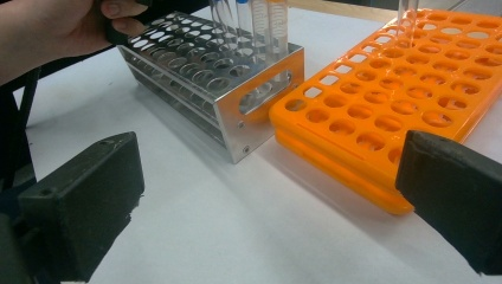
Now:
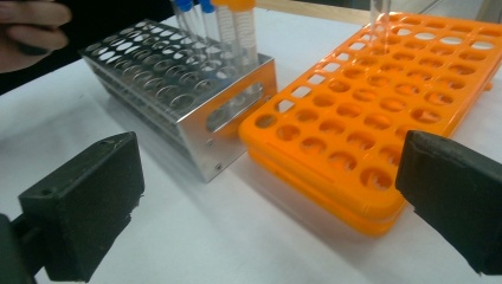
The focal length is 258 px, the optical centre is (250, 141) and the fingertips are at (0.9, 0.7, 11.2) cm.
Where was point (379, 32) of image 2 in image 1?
[405, 27]
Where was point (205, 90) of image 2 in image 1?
[239, 74]
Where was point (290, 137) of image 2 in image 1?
[319, 120]
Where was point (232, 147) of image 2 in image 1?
[259, 132]
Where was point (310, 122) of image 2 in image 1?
[339, 107]
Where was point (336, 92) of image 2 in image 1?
[363, 81]
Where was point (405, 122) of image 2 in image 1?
[431, 108]
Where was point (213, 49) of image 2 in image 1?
[244, 38]
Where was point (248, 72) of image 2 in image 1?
[278, 60]
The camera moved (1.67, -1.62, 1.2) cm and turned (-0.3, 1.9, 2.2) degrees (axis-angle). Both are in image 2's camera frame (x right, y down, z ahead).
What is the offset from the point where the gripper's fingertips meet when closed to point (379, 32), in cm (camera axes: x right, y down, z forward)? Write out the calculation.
Match in image 1: (405, 27)
Lens distortion: small
Without the rotation = (405, 27) rotated by (0.3, -1.9, -2.2) degrees = (390, 22)
Parallax in x = 390 - 379 = 11 px
Pixels from centre = 390 - 250 = 140 px
Depth = (focal length * move right - pixels from centre * move ahead) / parallax = (258 * 1.67 - 140 * 1.2) / 11 = (430.86 - 168) / 11 = 262.86 / 11 = 23.9 cm
Right of the camera = (x - centre x) * depth / focal length = (379 - 250) * 23.9 / 258 = 11.9 cm
Down from the camera = (y - centre y) * depth / focal length = (32 - 141) * 23.9 / 258 = -10.1 cm
Offset = (right, down, depth) - fingertips = (11.9, -10.1, 23.9) - (0.9, 0.7, 11.2) = (11.0, -10.8, 12.7) cm
If I closed now, would that point be between the fingertips? no
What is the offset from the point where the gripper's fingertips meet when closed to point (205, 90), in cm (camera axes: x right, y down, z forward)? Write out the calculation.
Match in image 1: (239, 74)
Lens distortion: small
Without the rotation = (239, 74) rotated by (0.3, -1.9, -2.2) degrees = (228, 73)
Parallax in x = 228 - 205 = 23 px
Pixels from centre = 228 - 250 = -22 px
Depth = (focal length * move right - pixels from centre * move ahead) / parallax = (258 * 1.67 - (-22) * 1.2) / 23 = (430.86 - (-26.4)) / 23 = 457.26 / 23 = 19.9 cm
Right of the camera = (x - centre x) * depth / focal length = (205 - 250) * 19.9 / 258 = -3.5 cm
Down from the camera = (y - centre y) * depth / focal length = (90 - 141) * 19.9 / 258 = -3.9 cm
Offset = (right, down, depth) - fingertips = (-3.5, -3.9, 19.9) - (0.9, 0.7, 11.2) = (-4.4, -4.6, 8.7) cm
If I closed now, would that point be between the fingertips? no
